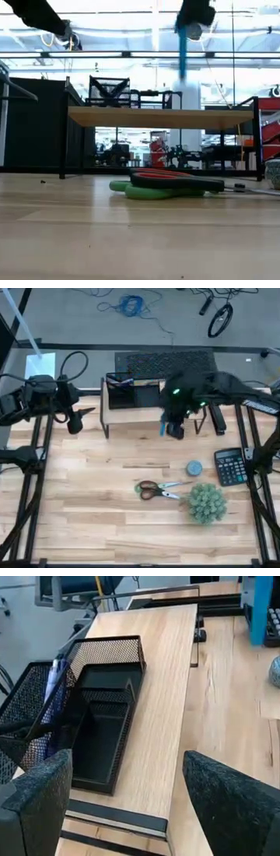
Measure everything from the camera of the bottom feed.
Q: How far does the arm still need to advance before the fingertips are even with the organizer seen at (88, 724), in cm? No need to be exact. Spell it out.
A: Twenty centimetres.
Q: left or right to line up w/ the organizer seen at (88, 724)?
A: Left.
